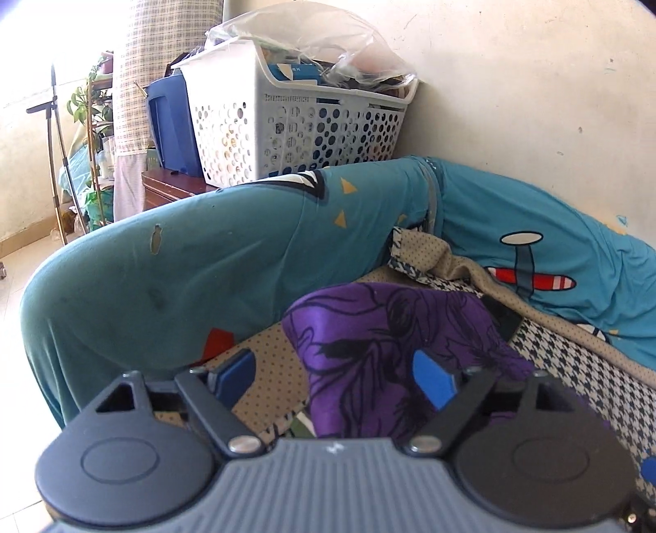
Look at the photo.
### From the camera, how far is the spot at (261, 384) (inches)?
10

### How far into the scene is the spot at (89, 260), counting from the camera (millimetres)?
160

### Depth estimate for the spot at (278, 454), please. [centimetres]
6

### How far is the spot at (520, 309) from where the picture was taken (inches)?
16

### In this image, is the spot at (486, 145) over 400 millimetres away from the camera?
Yes.

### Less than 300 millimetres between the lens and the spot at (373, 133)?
No.

